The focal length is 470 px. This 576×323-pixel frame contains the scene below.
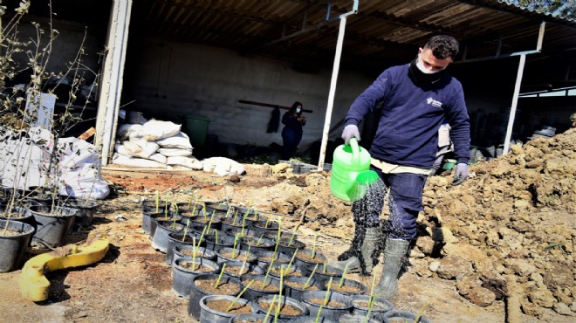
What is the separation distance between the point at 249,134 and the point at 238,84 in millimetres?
1255

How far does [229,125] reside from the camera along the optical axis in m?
11.5

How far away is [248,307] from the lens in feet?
8.11

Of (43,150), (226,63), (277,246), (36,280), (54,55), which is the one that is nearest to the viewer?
(36,280)

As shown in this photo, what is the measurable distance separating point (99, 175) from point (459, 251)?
364 centimetres

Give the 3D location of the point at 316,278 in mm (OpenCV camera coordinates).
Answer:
(188, 771, 3139)

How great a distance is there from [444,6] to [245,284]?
6255mm

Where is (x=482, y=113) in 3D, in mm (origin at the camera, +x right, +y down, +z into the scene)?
(5068, -1241, 12375)

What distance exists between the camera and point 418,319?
244 centimetres

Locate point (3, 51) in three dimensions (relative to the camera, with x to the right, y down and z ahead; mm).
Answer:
(-4650, -1788, 7738)

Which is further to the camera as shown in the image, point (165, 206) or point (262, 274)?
point (165, 206)

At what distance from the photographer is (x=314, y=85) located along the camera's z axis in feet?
40.1

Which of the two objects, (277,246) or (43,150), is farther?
(43,150)

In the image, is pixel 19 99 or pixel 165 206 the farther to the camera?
pixel 165 206

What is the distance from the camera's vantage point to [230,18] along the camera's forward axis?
8867 millimetres

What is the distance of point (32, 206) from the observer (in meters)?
3.45

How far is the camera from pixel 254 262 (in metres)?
3.22

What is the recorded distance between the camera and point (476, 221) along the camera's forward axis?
469 centimetres

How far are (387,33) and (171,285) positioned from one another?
7639 millimetres

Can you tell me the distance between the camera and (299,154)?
12.1 m

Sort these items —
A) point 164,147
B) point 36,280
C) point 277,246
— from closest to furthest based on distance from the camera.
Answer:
point 36,280 < point 277,246 < point 164,147

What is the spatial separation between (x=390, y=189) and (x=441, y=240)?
1460mm

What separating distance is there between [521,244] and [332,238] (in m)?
1.69
